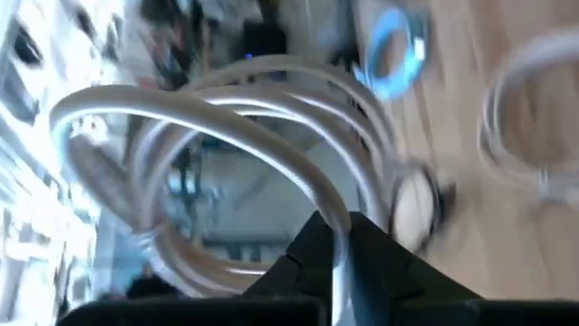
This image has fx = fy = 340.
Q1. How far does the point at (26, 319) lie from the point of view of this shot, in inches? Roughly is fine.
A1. 147

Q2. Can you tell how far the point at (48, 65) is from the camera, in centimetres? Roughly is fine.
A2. 360

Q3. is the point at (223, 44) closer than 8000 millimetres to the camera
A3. yes

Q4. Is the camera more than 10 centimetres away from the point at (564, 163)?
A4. yes

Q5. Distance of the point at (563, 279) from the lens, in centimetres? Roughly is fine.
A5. 30

